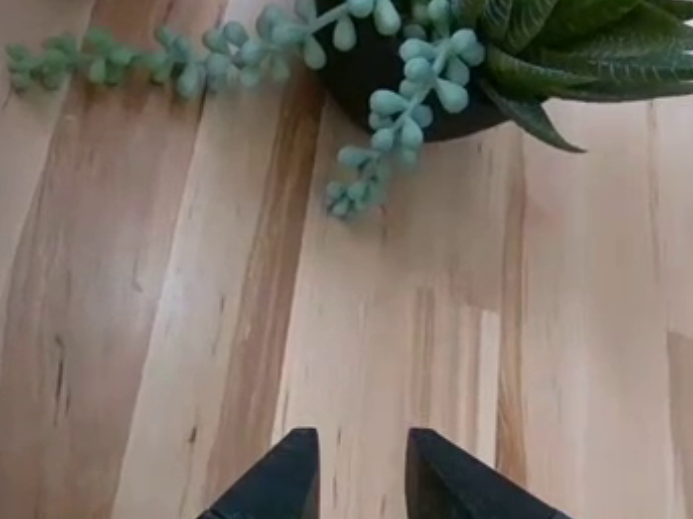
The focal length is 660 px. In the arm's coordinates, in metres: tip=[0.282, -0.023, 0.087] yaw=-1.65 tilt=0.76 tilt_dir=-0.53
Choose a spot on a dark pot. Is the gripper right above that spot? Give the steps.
Dark pot: at (367, 69)
Where the gripper would land: (219, 506)
Error right in the picture ≈ 0.033 m
Error up in the picture ≈ 0.140 m
Picture right, in the arm's axes = (cos(yaw), sin(yaw)) = (cos(-1.65), sin(-1.65)) = (-0.079, -0.997)
Picture up, in the arm's axes = (-sin(yaw), cos(yaw)) = (0.997, -0.079)
Move = error right × picture right + error up × picture up = 0.033 × (-0.079, -0.997) + 0.140 × (0.997, -0.079) = (0.137, -0.044) m
Goal = tip + move = (0.282, -0.023) + (0.137, -0.044) = (0.419, -0.067) m
Distance to move = √(0.137² + (-0.044)²) = 0.144 m
Lined up (within 0.02 m)? 0.144 ≥ 0.02, so no
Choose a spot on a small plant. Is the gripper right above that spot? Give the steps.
Small plant: at (581, 39)
Where the gripper would land: (219, 506)
Error right in the picture ≈ 0.076 m
Error up in the picture ≈ 0.125 m
Picture right, in the arm's axes = (cos(yaw), sin(yaw)) = (cos(-1.65), sin(-1.65)) = (-0.079, -0.997)
Picture up, in the arm's axes = (-sin(yaw), cos(yaw)) = (0.997, -0.079)
Move = error right × picture right + error up × picture up = 0.076 × (-0.079, -0.997) + 0.125 × (0.997, -0.079) = (0.119, -0.086) m
Goal = tip + move = (0.282, -0.023) + (0.119, -0.086) = (0.401, -0.109) m
Distance to move = √(0.119² + (-0.086)²) = 0.147 m
Lined up (within 0.02 m)? 0.147 ≥ 0.02, so no
